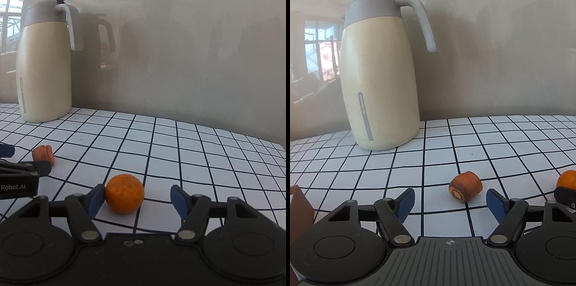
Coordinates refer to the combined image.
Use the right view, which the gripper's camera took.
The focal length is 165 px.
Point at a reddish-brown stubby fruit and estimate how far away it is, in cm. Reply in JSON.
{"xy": [465, 186], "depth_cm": 15.9}
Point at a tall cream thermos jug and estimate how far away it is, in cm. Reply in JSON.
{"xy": [380, 88], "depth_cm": 20.9}
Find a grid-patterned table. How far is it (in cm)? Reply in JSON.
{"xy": [495, 141], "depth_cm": 27.7}
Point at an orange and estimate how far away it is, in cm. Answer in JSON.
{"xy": [571, 180], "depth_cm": 14.5}
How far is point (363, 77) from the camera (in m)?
0.194
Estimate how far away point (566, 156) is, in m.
0.232
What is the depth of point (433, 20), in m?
0.266
